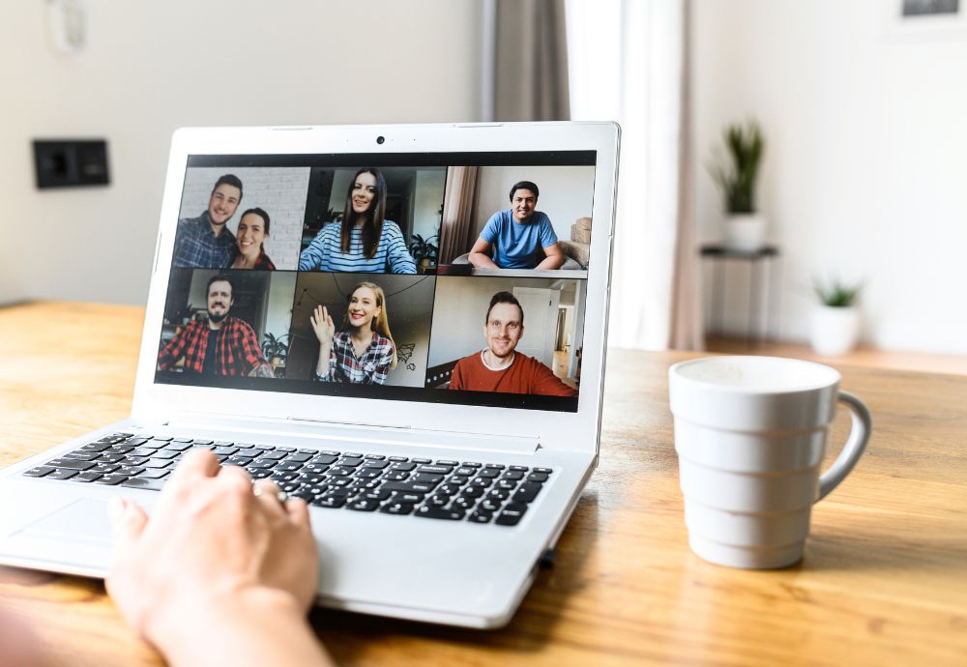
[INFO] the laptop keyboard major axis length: 0.336 meters
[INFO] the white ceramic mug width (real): 0.123 meters
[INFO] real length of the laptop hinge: 0.268 meters
